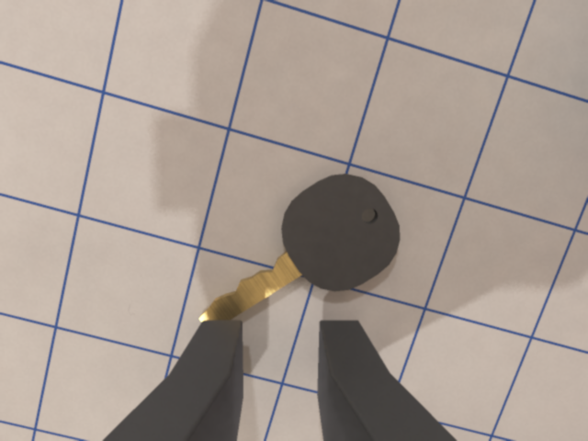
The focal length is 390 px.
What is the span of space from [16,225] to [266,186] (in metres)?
0.064

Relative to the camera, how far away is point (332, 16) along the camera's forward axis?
0.092 m

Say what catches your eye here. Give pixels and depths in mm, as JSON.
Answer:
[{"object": "key", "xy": [322, 243], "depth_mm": 97}]

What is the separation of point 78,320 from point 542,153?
127mm

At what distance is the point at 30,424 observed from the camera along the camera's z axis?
0.351ft

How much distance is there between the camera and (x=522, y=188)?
0.099 meters

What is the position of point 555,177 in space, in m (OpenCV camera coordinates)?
(0.067, -0.011, 0.099)

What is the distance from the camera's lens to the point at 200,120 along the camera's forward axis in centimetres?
9.5

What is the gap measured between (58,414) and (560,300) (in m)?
0.140

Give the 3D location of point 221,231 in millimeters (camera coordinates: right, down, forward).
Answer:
(-18, 3, 99)

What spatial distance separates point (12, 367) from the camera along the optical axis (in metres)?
0.104

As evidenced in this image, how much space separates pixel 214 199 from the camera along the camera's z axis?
0.322 ft

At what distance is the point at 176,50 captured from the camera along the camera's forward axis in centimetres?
9.2

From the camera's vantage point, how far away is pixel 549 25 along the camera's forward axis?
0.306 ft
